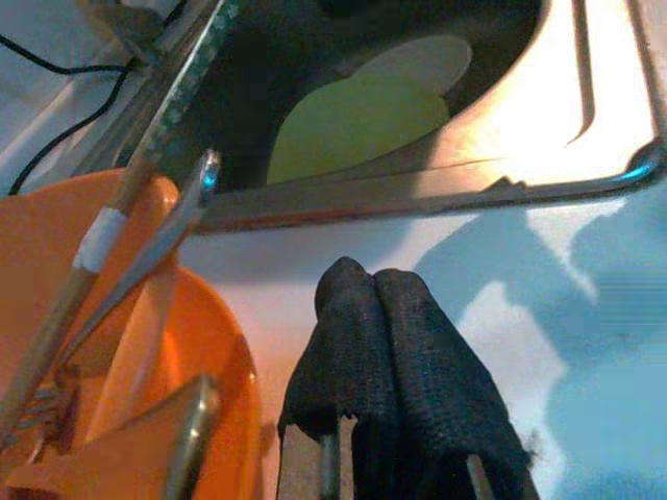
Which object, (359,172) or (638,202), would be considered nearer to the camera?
(638,202)

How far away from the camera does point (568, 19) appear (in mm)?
204

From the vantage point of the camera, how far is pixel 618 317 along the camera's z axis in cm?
12.7

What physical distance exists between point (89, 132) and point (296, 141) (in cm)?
21.1

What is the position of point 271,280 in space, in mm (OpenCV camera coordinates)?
(-31, 13, 199)

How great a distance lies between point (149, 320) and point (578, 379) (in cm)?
11.9

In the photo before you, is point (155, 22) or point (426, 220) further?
point (155, 22)

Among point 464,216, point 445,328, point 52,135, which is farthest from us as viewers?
point 52,135

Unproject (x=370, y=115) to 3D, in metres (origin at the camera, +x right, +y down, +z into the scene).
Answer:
(0.033, -0.135, 0.412)

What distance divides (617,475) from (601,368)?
28mm

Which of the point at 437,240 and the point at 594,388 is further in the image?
the point at 437,240

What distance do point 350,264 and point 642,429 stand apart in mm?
90

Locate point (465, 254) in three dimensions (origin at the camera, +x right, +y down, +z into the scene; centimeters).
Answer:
(4.9, 0.1, 16.1)

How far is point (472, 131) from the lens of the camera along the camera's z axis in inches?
7.54

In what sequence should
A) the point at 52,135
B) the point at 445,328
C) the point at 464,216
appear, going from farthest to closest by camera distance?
1. the point at 52,135
2. the point at 464,216
3. the point at 445,328

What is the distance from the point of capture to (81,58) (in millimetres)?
443

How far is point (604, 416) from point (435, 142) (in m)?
0.131

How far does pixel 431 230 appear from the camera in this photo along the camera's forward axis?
6.86 inches

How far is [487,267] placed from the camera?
0.155 metres

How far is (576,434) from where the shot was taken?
0.115 meters

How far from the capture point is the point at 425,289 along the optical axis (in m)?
0.080

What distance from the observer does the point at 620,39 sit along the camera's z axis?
7.15 inches

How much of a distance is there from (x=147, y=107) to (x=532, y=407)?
41.5 centimetres
